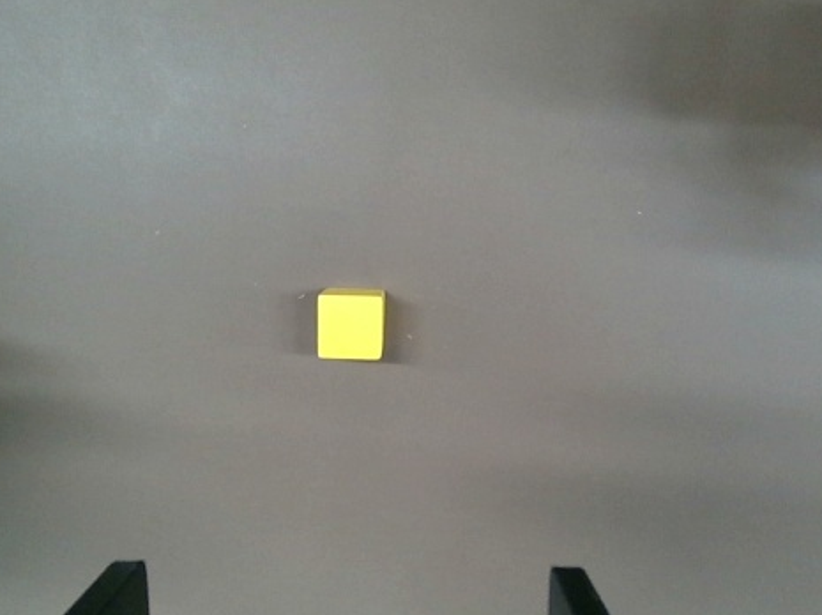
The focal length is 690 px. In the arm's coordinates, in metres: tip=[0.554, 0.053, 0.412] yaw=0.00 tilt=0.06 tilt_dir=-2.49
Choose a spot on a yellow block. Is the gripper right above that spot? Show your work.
Yellow block: at (352, 322)
Going straight down, the gripper lands at: (404, 332)
Offset right in the picture: about -0.039 m
Offset up in the picture: about 0.015 m
Picture right, in the arm's axes = (cos(yaw), sin(yaw)) = (cos(0.00), sin(0.00)) = (1.000, 0.000)
Picture up, in the arm's axes = (-sin(yaw), cos(yaw)) = (0.000, 1.000)
Move = offset right * picture right + offset up * picture up = -0.039 * (1.000, 0.000) + 0.015 * (0.000, 1.000) = (-0.039, 0.015) m
Goal = tip + move = (0.554, 0.053) + (-0.039, 0.015) = (0.515, 0.068) m
Distance to move = sqrt((-0.039)^2 + 0.015^2) = 0.042 m
Lined up (within 0.02 m)? 0.042 >= 0.02, so no
